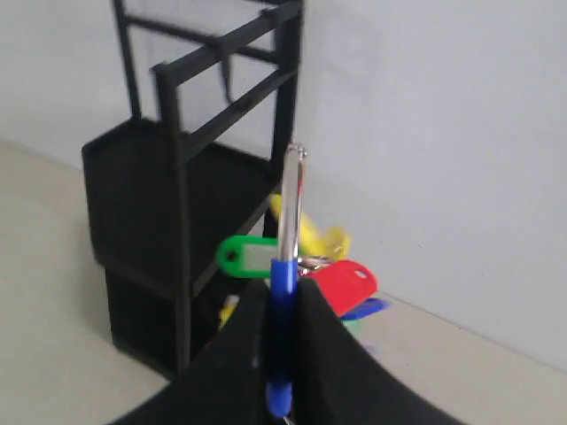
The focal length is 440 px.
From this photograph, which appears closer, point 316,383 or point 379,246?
point 316,383

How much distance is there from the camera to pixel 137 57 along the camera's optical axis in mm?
574

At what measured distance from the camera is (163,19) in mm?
524

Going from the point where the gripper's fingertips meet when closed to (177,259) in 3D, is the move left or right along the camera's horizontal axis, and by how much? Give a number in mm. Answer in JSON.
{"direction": "left", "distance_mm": 84}

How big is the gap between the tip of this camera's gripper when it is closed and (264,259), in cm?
26.0

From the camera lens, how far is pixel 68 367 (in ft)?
1.62

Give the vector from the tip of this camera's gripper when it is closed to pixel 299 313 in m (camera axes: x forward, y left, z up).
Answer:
(-0.024, -0.004, 0.005)

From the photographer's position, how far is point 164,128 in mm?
276

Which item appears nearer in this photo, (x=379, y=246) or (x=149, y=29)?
(x=149, y=29)

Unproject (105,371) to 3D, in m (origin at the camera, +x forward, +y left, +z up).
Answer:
(0.496, 0.198, -0.201)

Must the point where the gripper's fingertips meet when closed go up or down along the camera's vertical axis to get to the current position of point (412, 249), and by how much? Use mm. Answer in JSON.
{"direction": "down", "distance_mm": 39}

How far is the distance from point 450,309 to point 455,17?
37.1cm

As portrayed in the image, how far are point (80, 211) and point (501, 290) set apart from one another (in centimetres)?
61.4

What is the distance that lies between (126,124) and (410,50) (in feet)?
1.22

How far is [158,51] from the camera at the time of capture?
21.92 inches

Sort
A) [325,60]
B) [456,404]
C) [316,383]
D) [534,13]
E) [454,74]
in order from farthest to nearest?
[456,404] → [325,60] → [454,74] → [534,13] → [316,383]

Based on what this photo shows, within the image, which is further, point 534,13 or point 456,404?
point 456,404

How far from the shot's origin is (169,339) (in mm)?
518

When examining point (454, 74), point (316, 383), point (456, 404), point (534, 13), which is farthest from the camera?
point (456, 404)

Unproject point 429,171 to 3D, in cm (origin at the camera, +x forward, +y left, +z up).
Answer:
(48.8, -16.4, 2.5)

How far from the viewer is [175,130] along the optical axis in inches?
10.84

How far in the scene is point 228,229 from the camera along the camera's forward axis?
17.24 inches

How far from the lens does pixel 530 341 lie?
1.815ft

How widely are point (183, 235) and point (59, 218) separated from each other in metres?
0.43

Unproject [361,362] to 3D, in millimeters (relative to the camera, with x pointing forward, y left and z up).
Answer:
(77, -14, -30)

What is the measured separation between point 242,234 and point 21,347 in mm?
297

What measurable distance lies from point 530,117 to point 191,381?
433 mm
